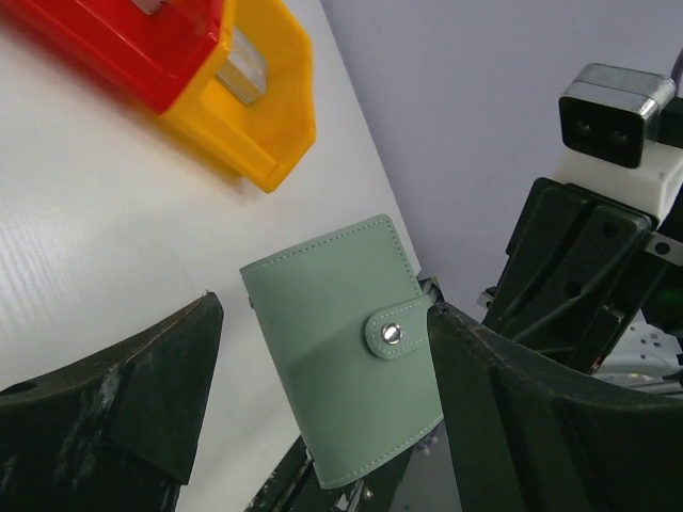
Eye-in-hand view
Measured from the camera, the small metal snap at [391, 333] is 7.3 inches away.
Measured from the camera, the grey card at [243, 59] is 16.2 inches away.
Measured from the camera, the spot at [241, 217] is 15.2 inches away.
